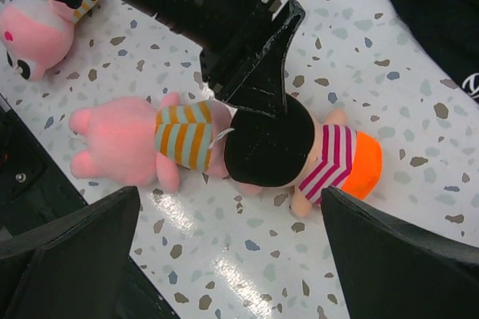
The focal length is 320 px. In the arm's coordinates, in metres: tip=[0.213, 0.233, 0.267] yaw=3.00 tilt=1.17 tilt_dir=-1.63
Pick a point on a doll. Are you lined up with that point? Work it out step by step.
Doll: at (288, 149)
Spot straight below the gripper: (269, 226)
Gap right in the picture ~ 0.027 m
Gap up in the picture ~ 0.071 m
Picture right, in the arm's axes = (cos(yaw), sin(yaw)) = (cos(3.00), sin(3.00)) = (-0.990, 0.141)
Picture up, in the arm's axes = (-sin(yaw), cos(yaw)) = (-0.141, -0.990)
Move = gap right * picture right + gap up * picture up = 0.027 * (-0.990, 0.141) + 0.071 * (-0.141, -0.990) = (-0.037, -0.066) m
Target = tip + move = (0.213, 0.233) + (-0.037, -0.066) = (0.176, 0.167) m
Distance to move = sqrt((-0.037)**2 + (-0.066)**2) = 0.076 m
Lined up (within 0.02 m)? 0.076 >= 0.02, so no
